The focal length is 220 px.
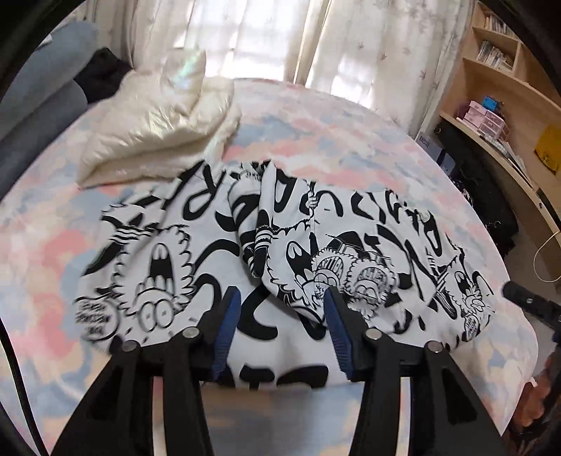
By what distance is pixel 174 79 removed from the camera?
0.902 feet

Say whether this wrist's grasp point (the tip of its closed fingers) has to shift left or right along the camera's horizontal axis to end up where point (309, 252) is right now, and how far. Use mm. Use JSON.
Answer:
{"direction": "right", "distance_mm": 35}

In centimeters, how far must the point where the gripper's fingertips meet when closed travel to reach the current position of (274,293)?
7.7

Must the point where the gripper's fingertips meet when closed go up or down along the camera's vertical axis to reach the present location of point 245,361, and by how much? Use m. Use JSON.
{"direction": "down", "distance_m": 0.079}

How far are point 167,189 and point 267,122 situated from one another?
38.8cm

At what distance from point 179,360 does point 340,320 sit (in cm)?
6.8

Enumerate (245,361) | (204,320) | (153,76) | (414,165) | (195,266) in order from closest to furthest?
(204,320) → (245,361) → (195,266) → (153,76) → (414,165)

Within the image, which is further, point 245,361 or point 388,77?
point 388,77

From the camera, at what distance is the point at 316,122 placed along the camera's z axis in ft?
2.053

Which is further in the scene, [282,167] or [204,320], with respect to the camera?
[282,167]

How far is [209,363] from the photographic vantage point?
6.3cm

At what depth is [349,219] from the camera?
292mm

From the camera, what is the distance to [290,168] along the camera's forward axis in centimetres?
41.5

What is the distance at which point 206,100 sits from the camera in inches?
13.65

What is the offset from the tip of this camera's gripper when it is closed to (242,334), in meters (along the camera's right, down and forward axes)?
(-0.035, 0.058, 0.058)

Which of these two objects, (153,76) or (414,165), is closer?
(153,76)

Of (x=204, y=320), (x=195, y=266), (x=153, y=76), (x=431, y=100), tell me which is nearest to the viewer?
(x=204, y=320)

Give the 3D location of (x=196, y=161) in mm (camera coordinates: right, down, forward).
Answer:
(-126, -115, 295)

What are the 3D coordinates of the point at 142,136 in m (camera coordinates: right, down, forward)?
(-0.201, -0.148, 0.245)

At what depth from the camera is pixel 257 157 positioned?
1.372 feet

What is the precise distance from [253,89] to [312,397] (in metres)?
1.013

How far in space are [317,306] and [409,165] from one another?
656 millimetres

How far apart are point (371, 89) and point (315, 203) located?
1.262 meters

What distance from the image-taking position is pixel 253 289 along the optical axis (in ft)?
0.725

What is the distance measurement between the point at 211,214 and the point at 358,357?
0.246 meters

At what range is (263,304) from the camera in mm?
213

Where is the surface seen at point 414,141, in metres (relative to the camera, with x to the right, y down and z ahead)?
(0.667, -0.472, 0.836)
